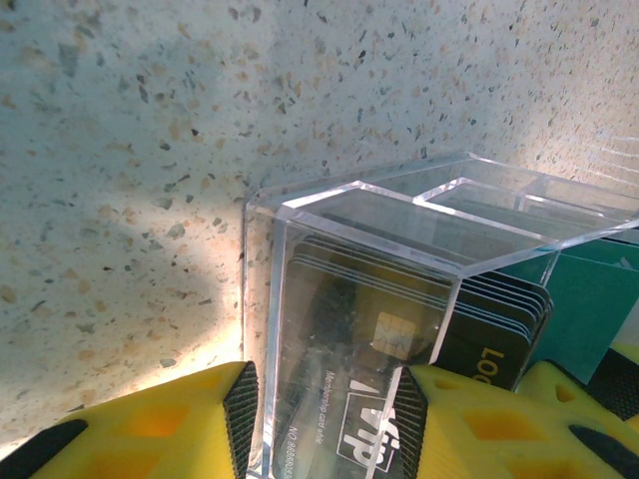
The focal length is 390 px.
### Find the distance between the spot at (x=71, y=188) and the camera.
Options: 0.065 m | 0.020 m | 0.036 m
0.065 m

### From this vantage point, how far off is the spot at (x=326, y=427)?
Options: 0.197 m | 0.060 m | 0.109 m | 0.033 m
0.109 m

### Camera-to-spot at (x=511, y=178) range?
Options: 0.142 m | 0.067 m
0.142 m

